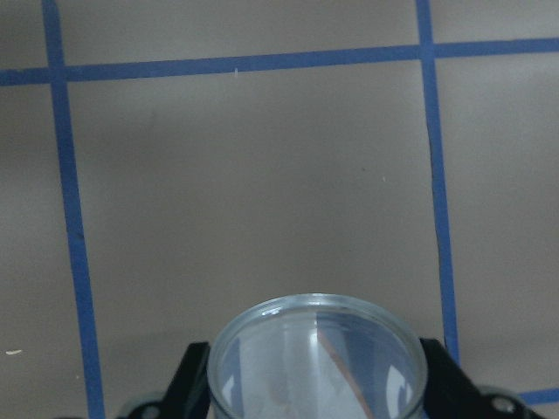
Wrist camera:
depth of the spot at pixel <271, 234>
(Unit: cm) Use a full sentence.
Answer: The camera sees the spot at pixel <271, 234> at a depth of 26.5 cm.
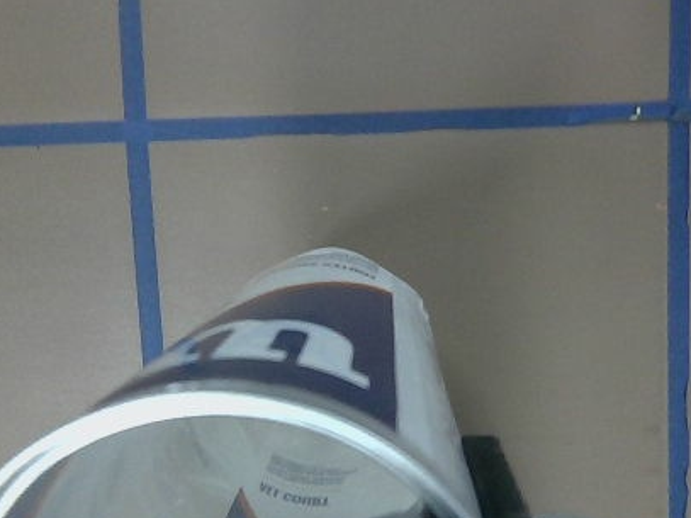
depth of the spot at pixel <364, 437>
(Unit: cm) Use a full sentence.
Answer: The camera sees the spot at pixel <364, 437> at a depth of 12.7 cm.
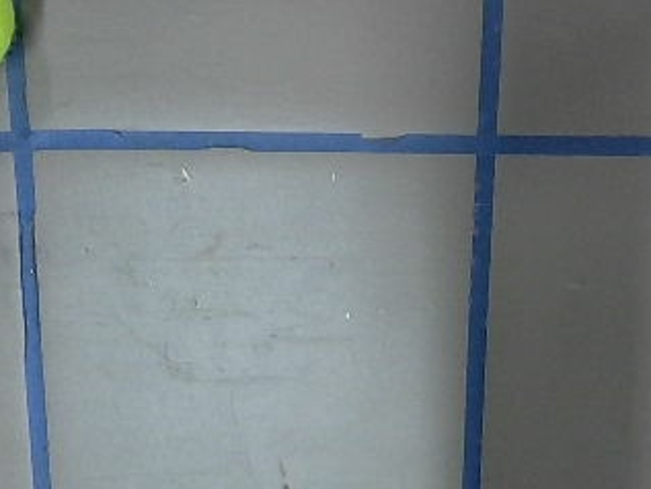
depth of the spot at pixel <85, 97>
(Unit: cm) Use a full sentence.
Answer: The camera sees the spot at pixel <85, 97> at a depth of 49.5 cm.
